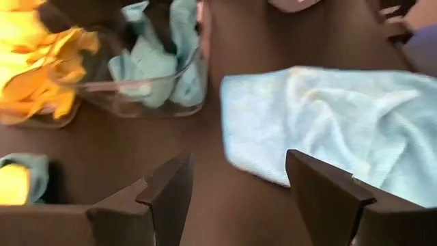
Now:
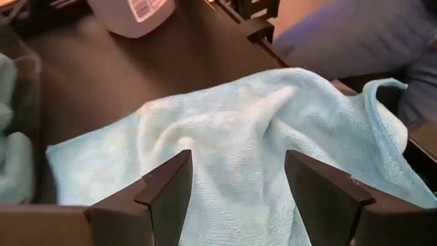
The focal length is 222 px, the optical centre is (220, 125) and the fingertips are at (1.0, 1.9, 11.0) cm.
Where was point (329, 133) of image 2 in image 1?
[434, 135]
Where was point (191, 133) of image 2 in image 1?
[327, 99]
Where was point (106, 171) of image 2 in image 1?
[255, 105]
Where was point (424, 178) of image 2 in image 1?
out of view
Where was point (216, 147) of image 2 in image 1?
[344, 114]
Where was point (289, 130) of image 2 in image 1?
[403, 121]
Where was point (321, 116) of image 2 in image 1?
[434, 121]
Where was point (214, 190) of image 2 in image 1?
[340, 140]
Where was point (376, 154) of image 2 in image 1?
out of view
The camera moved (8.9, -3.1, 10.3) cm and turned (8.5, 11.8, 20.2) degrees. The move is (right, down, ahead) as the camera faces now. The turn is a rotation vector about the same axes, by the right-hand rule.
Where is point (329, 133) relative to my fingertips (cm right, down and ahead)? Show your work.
Match in image 1: (434, 135)
Lens distortion: small, but there's too little parallax to triangulate reliably
Estimated depth ≈ 18.0 cm
Right of the camera = (x - centre x) × depth / focal length = (329 - 220) × 18.0 / 222 = 8.8 cm
Down from the camera = (y - centre y) × depth / focal length = (133 - 125) × 18.0 / 222 = 0.6 cm
From the fingertips = (right, down, depth) - fingertips = (8.8, 0.6, 18.0) - (1.0, 1.9, 11.0) = (7.8, -1.3, 7.0) cm
Would the fingertips close on that exact spot? no
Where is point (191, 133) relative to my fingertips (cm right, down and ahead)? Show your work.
Match in image 1: (327, 99)
Lens distortion: small
Without the rotation = (327, 99) rotated by (-8.5, -11.8, -20.2) degrees = (266, 107)
Disparity in x = 266 - 191 = 75 px
Pixels from centre = 266 - 220 = 46 px
Depth = (focal length × move right - pixels from centre × move ahead) / disparity = (222 × 8.9 - 46 × 10.3) / 75 = (1975.8 - 473.8) / 75 = 1502 / 75 = 20.0 cm
Right of the camera = (x - centre x) × depth / focal length = (191 - 220) × 20.0 / 222 = -2.6 cm
Down from the camera = (y - centre y) × depth / focal length = (133 - 125) × 20.0 / 222 = 0.7 cm
From the fingertips = (right, down, depth) - fingertips = (-2.6, 0.7, 20.0) - (1.0, 1.9, 11.0) = (-3.6, -1.2, 9.0) cm
Would the fingertips close on that exact spot? no
